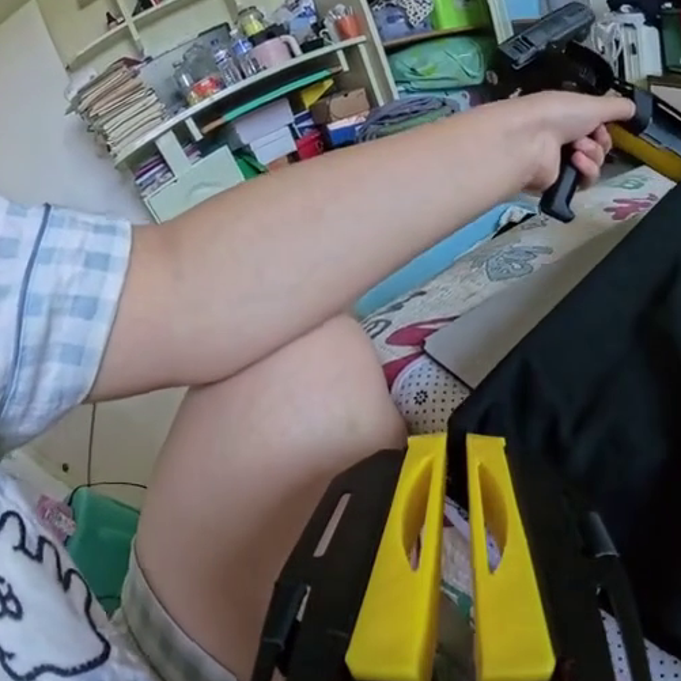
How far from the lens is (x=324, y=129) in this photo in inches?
123.01

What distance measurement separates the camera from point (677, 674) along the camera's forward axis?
11.5 cm

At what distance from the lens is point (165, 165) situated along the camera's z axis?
106.73 inches

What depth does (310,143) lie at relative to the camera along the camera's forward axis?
3327 mm

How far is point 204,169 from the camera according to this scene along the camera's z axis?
8.832 ft
